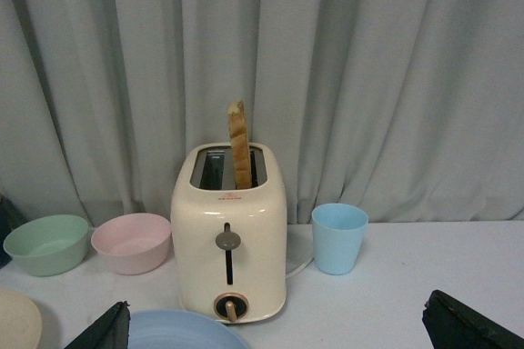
- left or right from the jaws to the toaster: Left
- forward distance from the jaw tips along the gripper's pointing direction to the toaster: 23 centimetres
